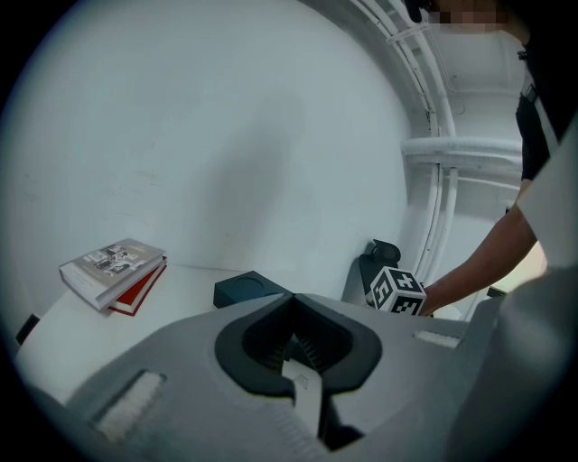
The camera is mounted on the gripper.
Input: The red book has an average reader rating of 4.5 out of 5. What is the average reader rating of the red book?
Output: 4.5 out of 5
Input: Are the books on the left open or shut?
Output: Shut
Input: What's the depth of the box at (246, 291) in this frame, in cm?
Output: Roughly 32.5 centimetres
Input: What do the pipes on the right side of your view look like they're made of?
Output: They look like white-painted metal or plastic.
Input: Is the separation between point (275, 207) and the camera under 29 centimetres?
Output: No
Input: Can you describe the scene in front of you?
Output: I see a white surface against a plain white wall, with a grey book stacked on a red one at the left and a dark box near the middle. On the right, a person in dark clothing reaches towards a cube with black and white marker patterns, with white pipes behind. My grey and black gripper fills the bottom of the view.
